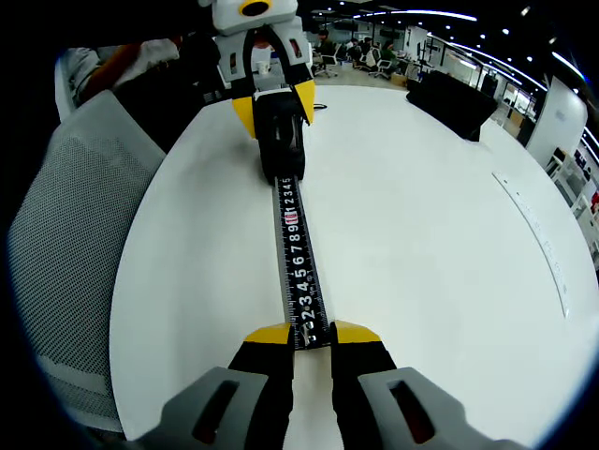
The estimated depth of the blade near (297, 263) from the camera is 5.6 inches.
The distance between the lens and the spot at pixel (436, 185) is 8.1 inches.
Measured in 3D, the distance from the case near (279, 131) to the blade near (297, 263) is 4.7 inches.
The case near (279, 131) is at a depth of 6.6 inches.
The spot at pixel (400, 130) appears at a camera distance of 11.3 inches.
Between the spot at pixel (216, 129) and the spot at pixel (327, 258), the one more in the foreground is the spot at pixel (327, 258).
